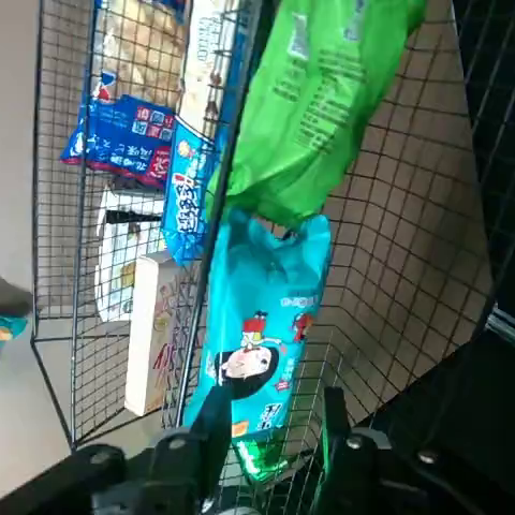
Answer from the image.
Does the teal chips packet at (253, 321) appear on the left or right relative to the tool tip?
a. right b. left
b. left
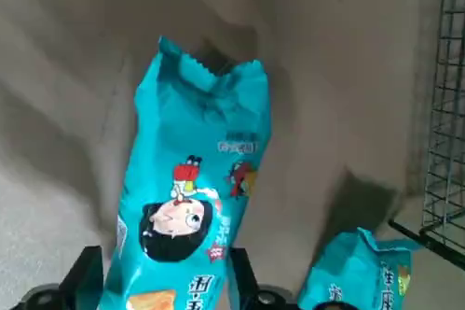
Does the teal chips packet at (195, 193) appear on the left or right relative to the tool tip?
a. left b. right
b. right
